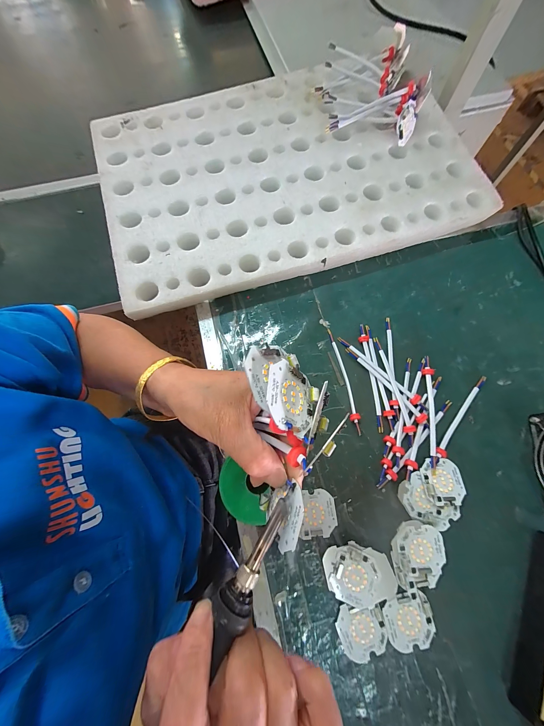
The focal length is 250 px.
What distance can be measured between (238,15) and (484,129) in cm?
67.8

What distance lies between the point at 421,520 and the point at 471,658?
0.397 ft

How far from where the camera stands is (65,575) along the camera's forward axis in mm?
167

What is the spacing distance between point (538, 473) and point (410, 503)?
161 millimetres

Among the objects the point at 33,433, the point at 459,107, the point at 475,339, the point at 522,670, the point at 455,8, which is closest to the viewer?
the point at 33,433

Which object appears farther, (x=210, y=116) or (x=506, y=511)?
(x=210, y=116)

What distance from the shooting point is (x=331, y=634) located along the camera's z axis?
244 millimetres

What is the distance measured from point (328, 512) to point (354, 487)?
4.0 centimetres

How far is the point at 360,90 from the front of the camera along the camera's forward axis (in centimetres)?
42.0

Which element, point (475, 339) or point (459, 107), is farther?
point (459, 107)

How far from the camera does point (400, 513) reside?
0.275m

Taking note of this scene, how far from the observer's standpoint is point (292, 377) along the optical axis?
170 mm

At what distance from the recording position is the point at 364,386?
0.322 metres

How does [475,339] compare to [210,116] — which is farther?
[210,116]

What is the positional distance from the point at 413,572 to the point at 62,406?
1.219 ft

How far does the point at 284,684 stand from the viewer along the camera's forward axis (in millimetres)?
129

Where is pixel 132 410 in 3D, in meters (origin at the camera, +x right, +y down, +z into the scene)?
(-0.272, 0.093, 0.484)

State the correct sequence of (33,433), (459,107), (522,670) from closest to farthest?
(33,433), (522,670), (459,107)

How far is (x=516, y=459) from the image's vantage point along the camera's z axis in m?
0.295

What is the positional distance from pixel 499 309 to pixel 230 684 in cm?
48.2

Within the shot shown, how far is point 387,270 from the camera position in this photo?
38.0 centimetres

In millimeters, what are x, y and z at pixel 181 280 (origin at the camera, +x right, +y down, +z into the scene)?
(-119, -109, 329)

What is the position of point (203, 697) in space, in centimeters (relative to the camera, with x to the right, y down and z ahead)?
(-3.3, 16.0, 11.9)
